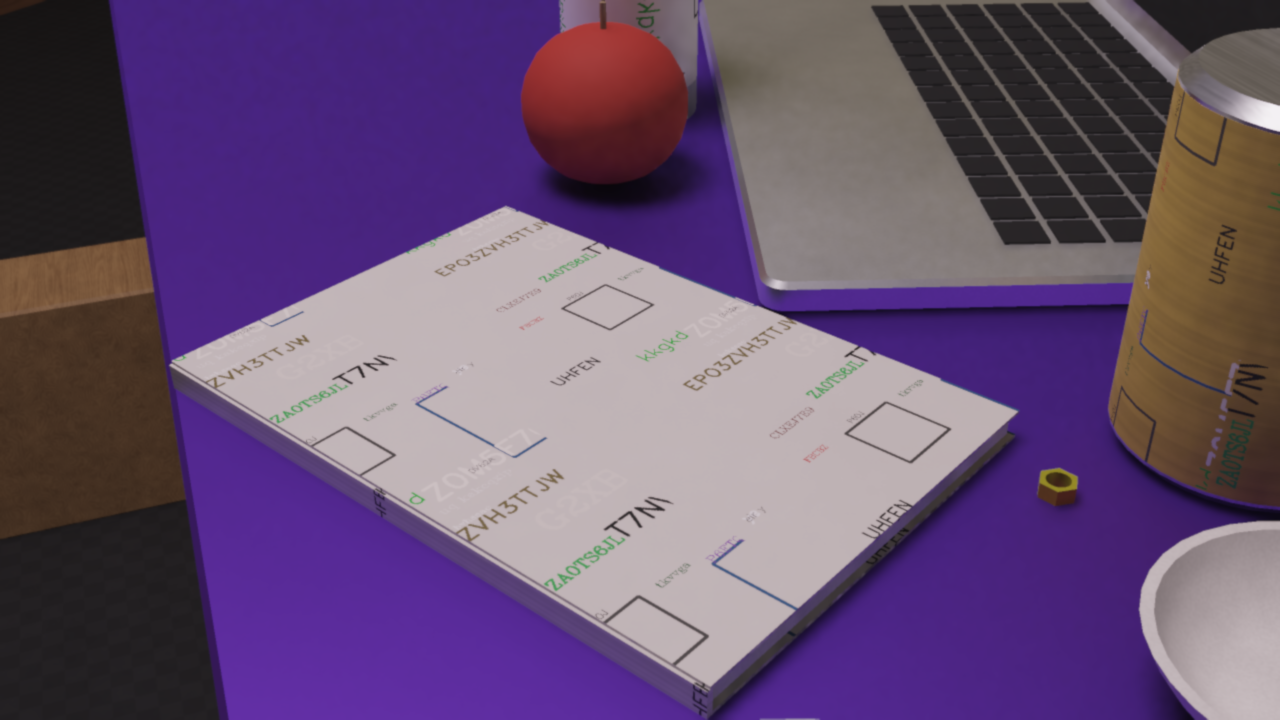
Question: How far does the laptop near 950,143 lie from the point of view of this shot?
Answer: Its depth is about 54.3 centimeters.

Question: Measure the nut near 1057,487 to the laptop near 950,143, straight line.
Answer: Roughly 21.5 centimeters.

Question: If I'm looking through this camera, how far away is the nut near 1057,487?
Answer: Looks like 36.6 centimeters.

